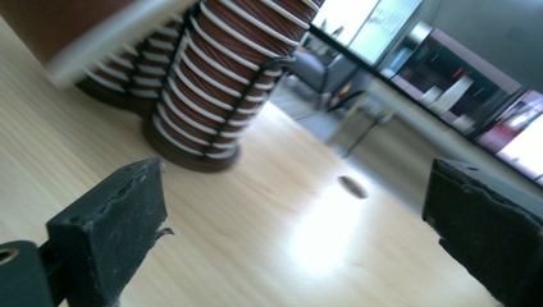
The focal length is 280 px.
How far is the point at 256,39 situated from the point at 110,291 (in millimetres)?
192

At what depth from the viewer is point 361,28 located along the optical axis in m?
4.334

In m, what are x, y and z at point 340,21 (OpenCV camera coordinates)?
(1.115, -2.132, 4.470)

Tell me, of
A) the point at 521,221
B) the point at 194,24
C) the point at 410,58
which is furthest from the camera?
the point at 410,58

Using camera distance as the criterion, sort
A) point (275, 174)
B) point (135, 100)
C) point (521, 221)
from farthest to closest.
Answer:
point (275, 174) → point (135, 100) → point (521, 221)

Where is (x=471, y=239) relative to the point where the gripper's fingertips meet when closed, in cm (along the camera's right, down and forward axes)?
(4.4, 1.6, -3.9)

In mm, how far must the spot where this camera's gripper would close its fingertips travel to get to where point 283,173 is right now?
241

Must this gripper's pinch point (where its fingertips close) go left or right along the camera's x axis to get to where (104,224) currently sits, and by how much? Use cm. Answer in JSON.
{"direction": "left", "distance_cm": 4.4}

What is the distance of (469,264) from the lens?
0.244 feet

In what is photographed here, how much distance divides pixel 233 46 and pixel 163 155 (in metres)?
0.116

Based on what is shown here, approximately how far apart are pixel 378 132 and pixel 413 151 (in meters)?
0.206

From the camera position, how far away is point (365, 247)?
1.043 ft

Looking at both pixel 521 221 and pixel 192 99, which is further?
pixel 192 99

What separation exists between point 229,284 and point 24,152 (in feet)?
0.530

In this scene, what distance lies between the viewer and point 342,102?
3.562 metres

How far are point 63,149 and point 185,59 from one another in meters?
0.114

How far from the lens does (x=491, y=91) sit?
1.594 meters

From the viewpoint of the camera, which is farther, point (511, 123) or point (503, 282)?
point (511, 123)

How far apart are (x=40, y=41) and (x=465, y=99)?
6.600ft

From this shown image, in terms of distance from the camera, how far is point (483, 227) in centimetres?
6.9

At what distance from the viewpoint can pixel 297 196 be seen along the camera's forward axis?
0.326 metres

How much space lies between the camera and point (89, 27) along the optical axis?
8.8 cm

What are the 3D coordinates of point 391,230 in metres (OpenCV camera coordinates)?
(0.169, 0.109, 0.389)

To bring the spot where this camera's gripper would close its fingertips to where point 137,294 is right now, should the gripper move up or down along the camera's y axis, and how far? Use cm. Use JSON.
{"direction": "down", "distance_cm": 7.1}

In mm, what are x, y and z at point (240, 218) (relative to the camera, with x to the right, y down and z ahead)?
(-27, 57, 245)

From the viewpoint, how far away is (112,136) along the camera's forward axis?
239 mm
